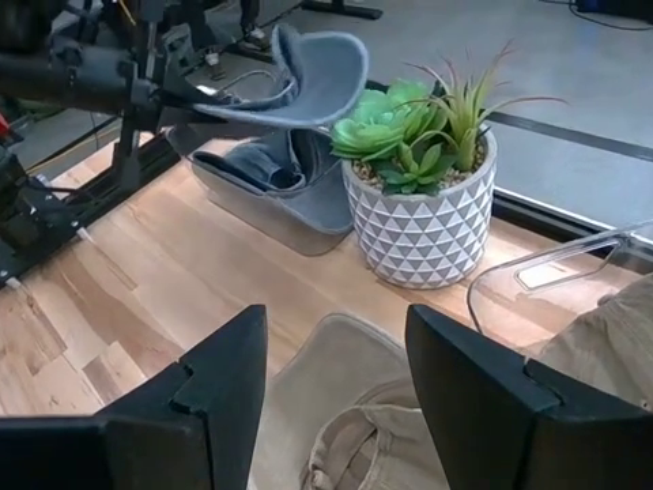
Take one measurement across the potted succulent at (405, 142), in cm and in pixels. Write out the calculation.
True size ≈ 13.4 cm
Edge pixels: (349, 115), (492, 185)
Size in the image = √((492 − 349)² + (185 − 115)²) = 159 px
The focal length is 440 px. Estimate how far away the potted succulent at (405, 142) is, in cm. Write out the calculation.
Depth = focal length × true size / size in the image = 440 × 13.4 / 159 = 37.1 cm
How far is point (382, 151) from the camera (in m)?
0.355
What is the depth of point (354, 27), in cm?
285.7
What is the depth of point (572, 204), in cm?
146.9
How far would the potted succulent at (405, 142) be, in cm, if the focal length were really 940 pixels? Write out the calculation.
Depth = focal length × true size / size in the image = 940 × 13.4 / 159 = 79.2 cm
